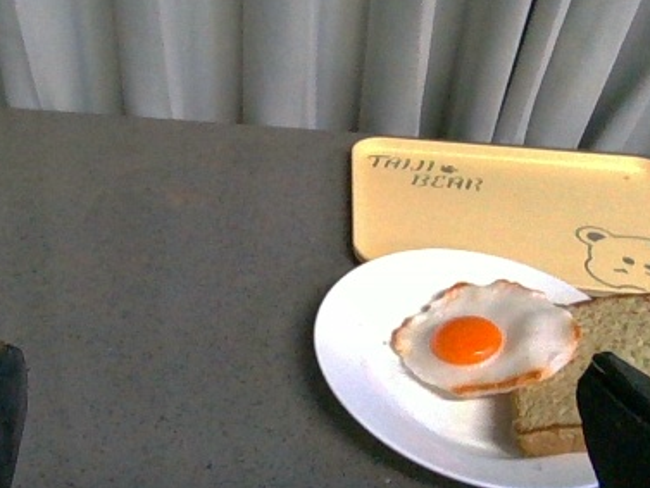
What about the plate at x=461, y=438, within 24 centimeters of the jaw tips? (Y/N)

N

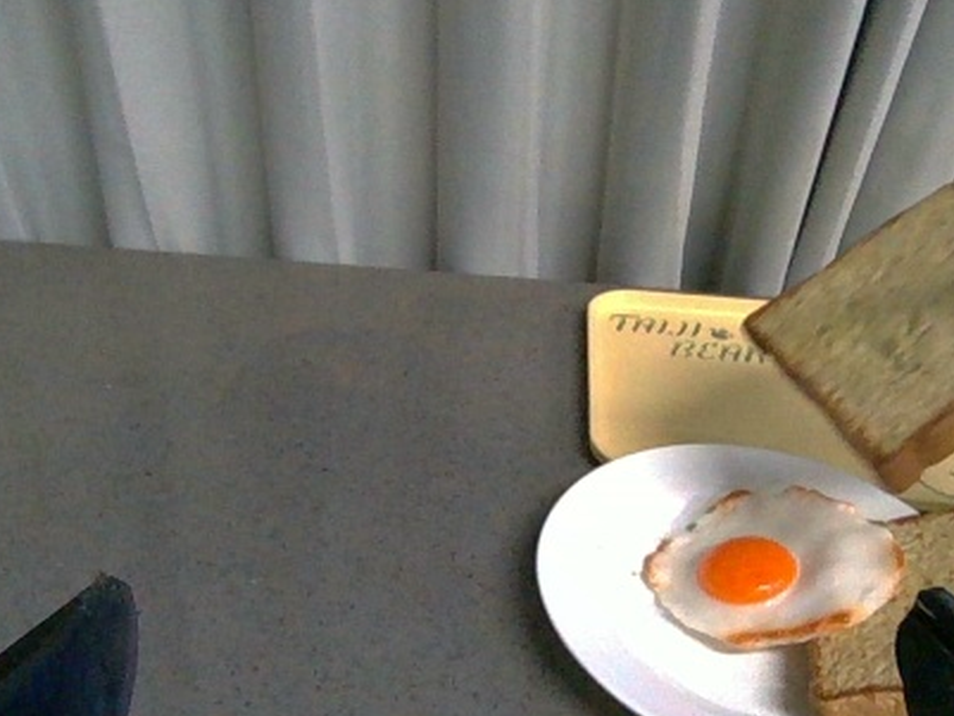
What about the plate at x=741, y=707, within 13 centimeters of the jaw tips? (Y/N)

N

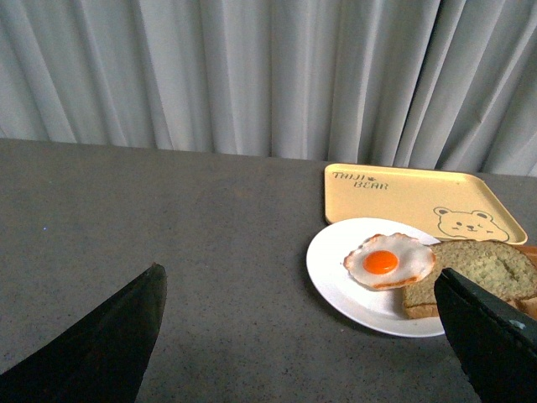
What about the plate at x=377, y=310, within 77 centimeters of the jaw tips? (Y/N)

Y

